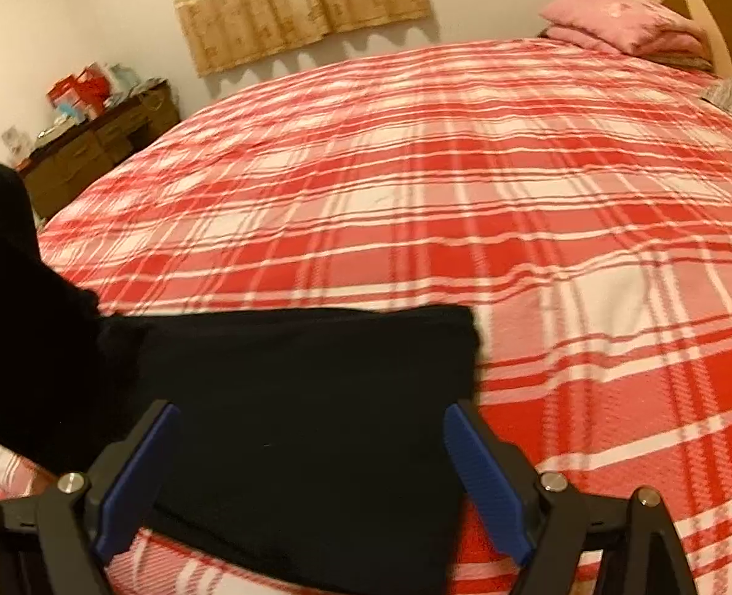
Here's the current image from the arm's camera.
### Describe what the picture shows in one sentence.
A gripper with blue pads is held over a folded black piece of fabric on a bed with a red and white checked cover, with a cluttered wooden cabinet and a patterned curtain in the background.

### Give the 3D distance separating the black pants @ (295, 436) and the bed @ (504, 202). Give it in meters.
0.244 m

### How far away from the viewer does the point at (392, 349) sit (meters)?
0.197 m

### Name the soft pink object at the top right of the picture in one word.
Pillow

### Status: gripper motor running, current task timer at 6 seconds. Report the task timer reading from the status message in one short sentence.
The task timer is at 6 seconds.

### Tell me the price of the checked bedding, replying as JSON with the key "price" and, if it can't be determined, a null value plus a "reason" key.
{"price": null, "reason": "The price can't be told from the photo."}

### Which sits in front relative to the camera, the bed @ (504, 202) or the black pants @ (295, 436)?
the black pants

